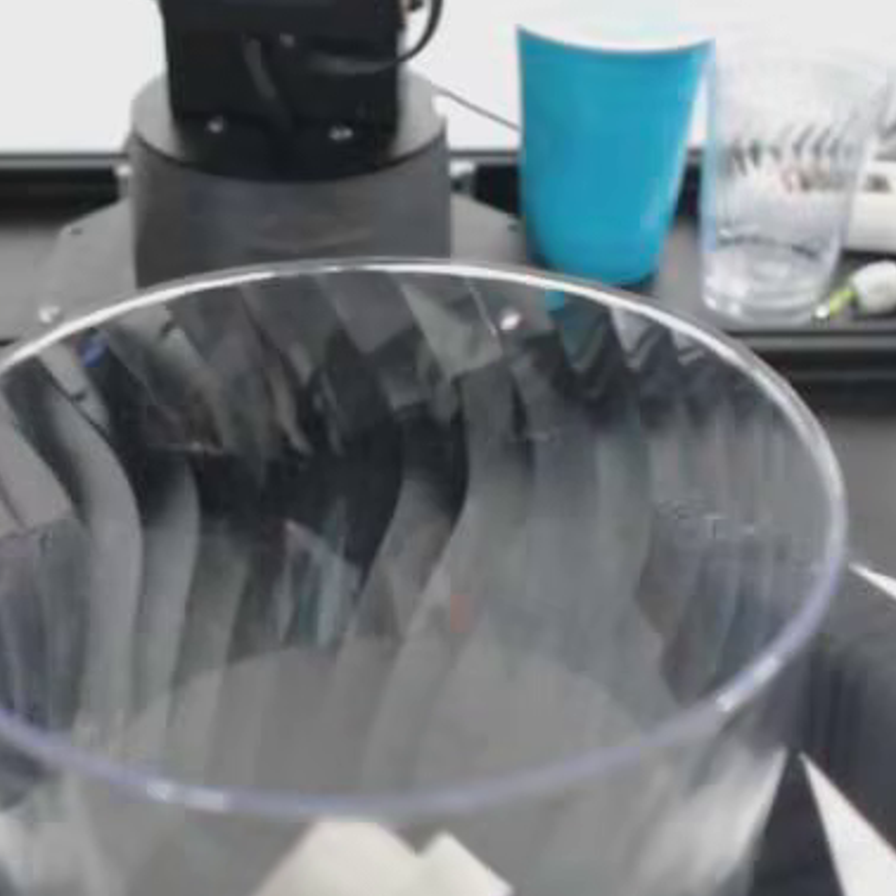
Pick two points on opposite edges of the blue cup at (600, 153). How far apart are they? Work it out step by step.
Actual span ≈ 6.7 cm
Opposite edges: (523, 148), (683, 160)
Span in the image = √((683 - 523)² + (160 - 148)²) = 160 px
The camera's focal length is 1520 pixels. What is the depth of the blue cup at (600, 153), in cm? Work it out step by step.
Distance = focal length × actual span / span in the image = 1520 × 6.7 / 160 = 63.6 cm
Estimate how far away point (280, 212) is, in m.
0.54
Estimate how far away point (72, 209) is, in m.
0.70
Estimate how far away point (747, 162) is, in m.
0.61
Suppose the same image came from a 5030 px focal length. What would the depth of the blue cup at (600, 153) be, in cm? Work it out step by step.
Distance = focal length × actual span / span in the image = 5030 × 6.7 / 160 = 210.6 cm
